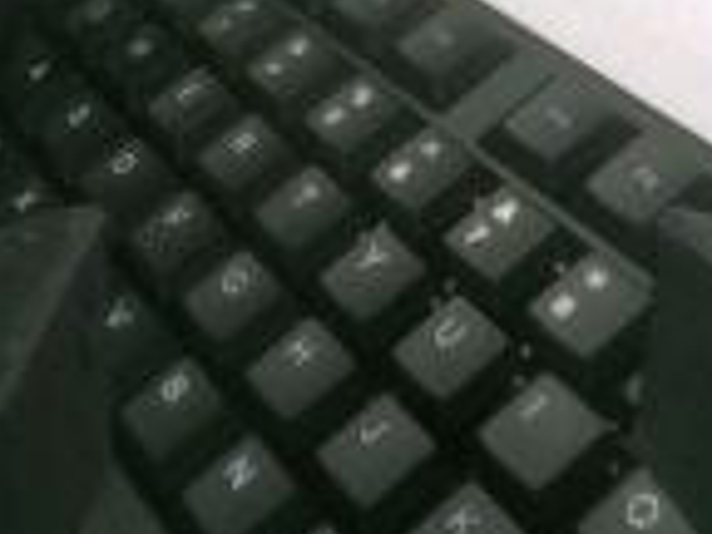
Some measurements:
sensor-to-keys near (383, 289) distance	0.17 metres
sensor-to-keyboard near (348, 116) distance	0.19 metres
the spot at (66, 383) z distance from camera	0.08 metres
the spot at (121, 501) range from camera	0.16 metres
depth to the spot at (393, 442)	0.16 metres
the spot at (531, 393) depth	0.16 metres
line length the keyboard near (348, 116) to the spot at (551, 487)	0.08 metres
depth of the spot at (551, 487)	0.15 metres
